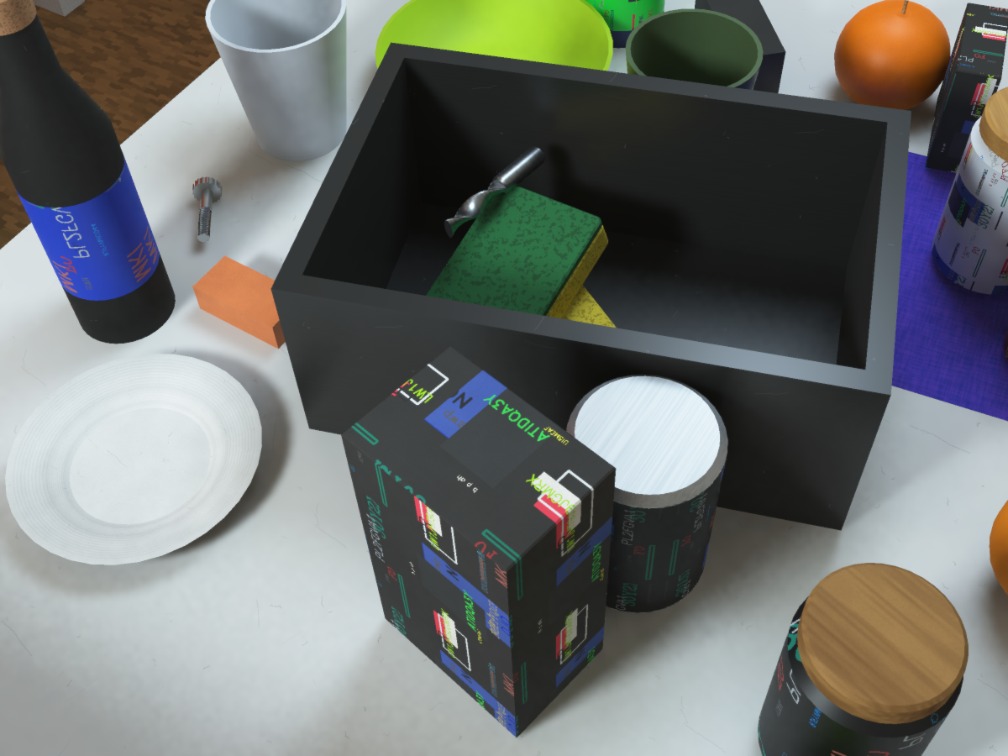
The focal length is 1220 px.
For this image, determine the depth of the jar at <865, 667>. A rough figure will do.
19 inches
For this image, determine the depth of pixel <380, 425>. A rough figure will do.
19 inches
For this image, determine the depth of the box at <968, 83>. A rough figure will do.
30 inches
